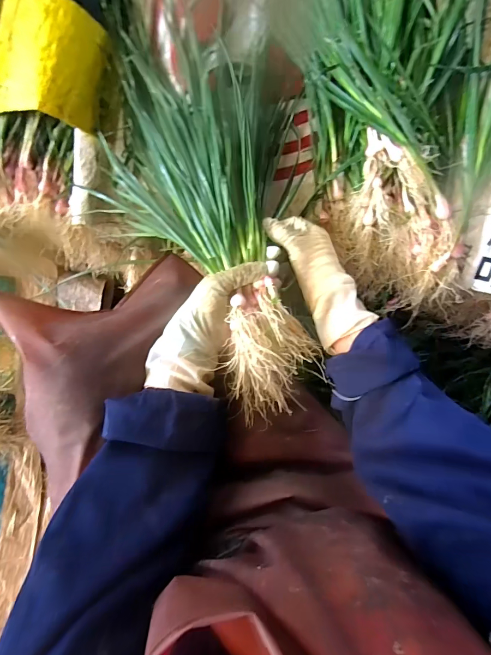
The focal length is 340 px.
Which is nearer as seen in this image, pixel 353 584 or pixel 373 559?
pixel 353 584

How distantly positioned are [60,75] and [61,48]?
0.03 m

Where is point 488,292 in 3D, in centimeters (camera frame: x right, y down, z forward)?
(33.8, -4.9, 47.8)

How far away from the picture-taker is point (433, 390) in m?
0.34

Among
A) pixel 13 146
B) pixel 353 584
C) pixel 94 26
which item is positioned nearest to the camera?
pixel 353 584

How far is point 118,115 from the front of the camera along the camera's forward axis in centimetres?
47.1

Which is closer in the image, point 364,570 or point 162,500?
point 364,570

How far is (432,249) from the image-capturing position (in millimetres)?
452

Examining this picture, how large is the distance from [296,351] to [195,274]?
0.19m

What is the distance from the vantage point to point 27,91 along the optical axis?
0.42m

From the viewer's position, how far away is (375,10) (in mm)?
438

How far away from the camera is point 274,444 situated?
39.7 centimetres

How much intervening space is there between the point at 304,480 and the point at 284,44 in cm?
57.1

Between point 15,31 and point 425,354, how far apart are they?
0.81 metres

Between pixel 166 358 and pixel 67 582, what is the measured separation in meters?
0.19

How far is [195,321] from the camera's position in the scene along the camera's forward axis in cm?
36.1

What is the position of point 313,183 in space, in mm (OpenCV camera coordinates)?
(101, -214, 510)

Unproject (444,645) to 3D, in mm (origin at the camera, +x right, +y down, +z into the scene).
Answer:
(101, 162, 176)

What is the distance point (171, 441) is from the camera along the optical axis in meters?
0.31

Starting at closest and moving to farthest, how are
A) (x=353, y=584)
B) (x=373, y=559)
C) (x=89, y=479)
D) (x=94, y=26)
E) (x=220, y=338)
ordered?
(x=353, y=584), (x=373, y=559), (x=89, y=479), (x=220, y=338), (x=94, y=26)

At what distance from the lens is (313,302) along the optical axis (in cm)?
39.0

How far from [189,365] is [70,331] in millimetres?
117
